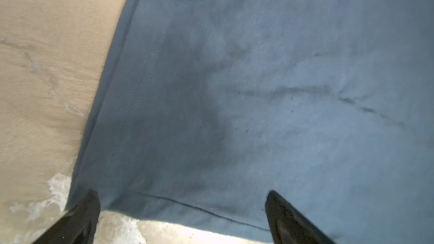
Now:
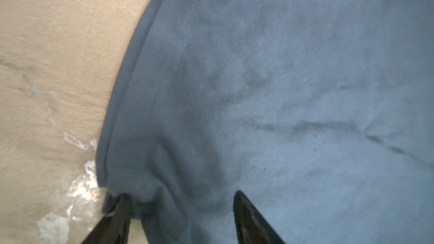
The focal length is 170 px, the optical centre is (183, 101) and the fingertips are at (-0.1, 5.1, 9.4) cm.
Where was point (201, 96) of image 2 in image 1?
[187, 67]
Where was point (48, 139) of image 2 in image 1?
[51, 109]
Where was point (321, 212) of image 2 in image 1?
[299, 166]
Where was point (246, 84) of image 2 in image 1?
[227, 55]
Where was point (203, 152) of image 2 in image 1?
[190, 116]
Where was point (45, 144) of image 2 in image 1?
[49, 114]
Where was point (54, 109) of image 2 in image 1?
[55, 83]
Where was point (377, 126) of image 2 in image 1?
[350, 89]
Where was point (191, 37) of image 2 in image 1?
[175, 13]
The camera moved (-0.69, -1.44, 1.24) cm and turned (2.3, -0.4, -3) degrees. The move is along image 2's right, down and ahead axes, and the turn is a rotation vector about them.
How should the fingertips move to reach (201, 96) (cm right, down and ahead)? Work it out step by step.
Match in image 1: (187, 67)
Lens distortion: small, but non-square pixels can throw off triangulation
Depth ≈ 10.7 cm
Right of the camera = (x - centre x) * depth / focal length = (201 - 183) * 10.7 / 170 = 1.1 cm
Down from the camera = (y - centre y) * depth / focal length = (96 - 101) * 10.7 / 170 = -0.3 cm
Offset = (right, down, depth) - fingertips = (1.1, -0.3, 10.7) - (-0.1, 5.1, 9.4) = (1.2, -5.4, 1.3) cm
Between the fingers? no
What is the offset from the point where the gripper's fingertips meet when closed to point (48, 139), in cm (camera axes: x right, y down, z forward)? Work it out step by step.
Match in image 1: (51, 109)
Lens distortion: small
Without the rotation = (51, 109) rotated by (-2.3, 0.4, 3) degrees = (52, 109)
Disparity in y = 109 - 139 = -30 px
Pixels from centre = 109 - 101 = 8 px
Depth = (focal length * move down - pixels from centre * move ahead) / disparity = (170 * (-1.44) - 8 * 1.24) / (-30) = (-244.8 - 9.92) / (-30) = -254.72 / (-30) = 8.5 cm
Right of the camera = (x - centre x) * depth / focal length = (48 - 183) * 8.5 / 170 = -6.8 cm
Down from the camera = (y - centre y) * depth / focal length = (139 - 101) * 8.5 / 170 = 1.9 cm
Offset = (right, down, depth) - fingertips = (-6.8, 1.9, 8.5) - (-0.1, 5.1, 9.4) = (-6.7, -3.2, -0.9) cm
Between the fingers? no
